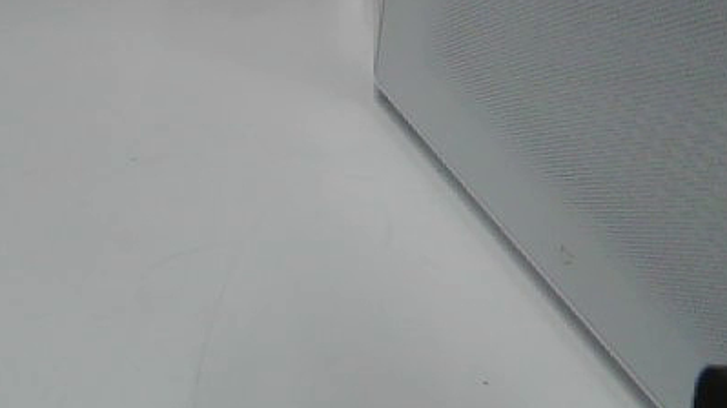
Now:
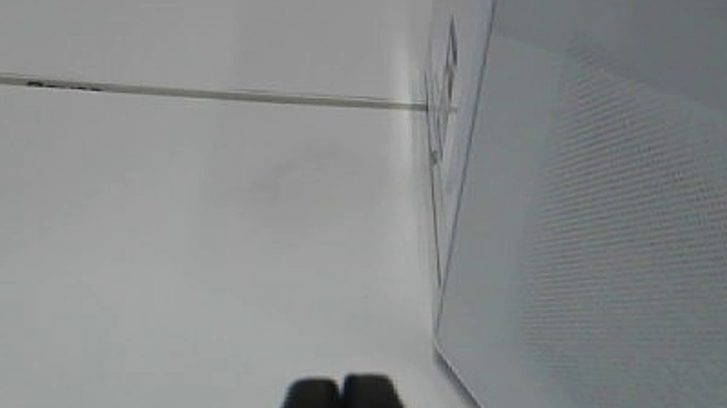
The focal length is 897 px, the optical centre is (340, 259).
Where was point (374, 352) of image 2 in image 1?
[325, 95]
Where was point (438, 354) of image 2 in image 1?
[378, 91]
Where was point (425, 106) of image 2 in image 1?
out of view
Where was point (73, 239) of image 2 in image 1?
[63, 12]
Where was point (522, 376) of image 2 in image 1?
[440, 92]
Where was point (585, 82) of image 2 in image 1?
out of view
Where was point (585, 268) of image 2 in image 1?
out of view
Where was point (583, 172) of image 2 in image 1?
out of view
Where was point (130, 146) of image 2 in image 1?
out of view
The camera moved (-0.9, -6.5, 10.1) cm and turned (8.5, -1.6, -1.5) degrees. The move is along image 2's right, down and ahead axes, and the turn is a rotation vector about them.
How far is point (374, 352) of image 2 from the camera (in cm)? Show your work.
In image 1: (325, 95)
Lens distortion: small
Corrected for the turn = (325, 95) rotated by (-8.5, 1.6, 1.5) degrees = (353, 230)
Shift in y = 230 - 352 = -122 px
Pixels from centre = 230 - 259 = -29 px
Depth = (focal length · move down - pixels from centre · move ahead) / shift = (897 · (-6.5) - (-29) · 10.1) / (-122) = (-5830.5 - (-292.9)) / (-122) = -5537.6 / (-122) = 45.4 cm
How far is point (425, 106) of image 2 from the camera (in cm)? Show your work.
In image 1: out of view, so can't triangulate
Estimated depth ≈ 62.9 cm
